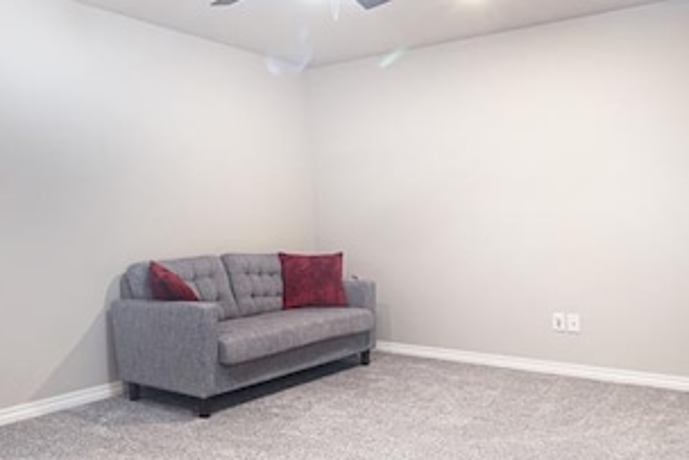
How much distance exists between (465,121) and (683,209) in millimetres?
1537

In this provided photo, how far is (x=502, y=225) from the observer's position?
5.47 metres

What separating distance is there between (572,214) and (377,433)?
239cm

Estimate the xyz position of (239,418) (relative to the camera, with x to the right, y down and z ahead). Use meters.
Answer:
(-0.60, 1.06, 3.84)

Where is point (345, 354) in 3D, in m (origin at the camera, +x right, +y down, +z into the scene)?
(-0.02, 0.90, 5.07)

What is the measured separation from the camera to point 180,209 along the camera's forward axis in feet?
15.9

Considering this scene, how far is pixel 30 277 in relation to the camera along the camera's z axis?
3.69m

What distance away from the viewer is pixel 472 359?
5548 mm

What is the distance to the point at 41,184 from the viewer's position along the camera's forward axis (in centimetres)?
378

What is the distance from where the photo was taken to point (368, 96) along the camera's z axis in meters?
6.00

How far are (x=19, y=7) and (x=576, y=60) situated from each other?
3724 millimetres

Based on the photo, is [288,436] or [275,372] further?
[275,372]

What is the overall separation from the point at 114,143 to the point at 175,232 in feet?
2.73

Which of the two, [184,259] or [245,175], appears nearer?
[184,259]

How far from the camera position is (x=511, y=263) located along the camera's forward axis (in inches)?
214

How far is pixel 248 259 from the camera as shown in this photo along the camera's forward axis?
5.13m

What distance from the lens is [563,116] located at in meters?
5.27

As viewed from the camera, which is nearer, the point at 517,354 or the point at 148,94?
the point at 148,94

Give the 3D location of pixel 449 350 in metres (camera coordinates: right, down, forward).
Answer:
(0.77, 0.93, 5.65)

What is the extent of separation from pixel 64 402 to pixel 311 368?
1.83 metres

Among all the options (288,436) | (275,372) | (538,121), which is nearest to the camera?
(288,436)

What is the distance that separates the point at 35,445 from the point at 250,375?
134 centimetres

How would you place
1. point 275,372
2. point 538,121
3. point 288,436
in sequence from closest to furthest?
point 288,436, point 275,372, point 538,121
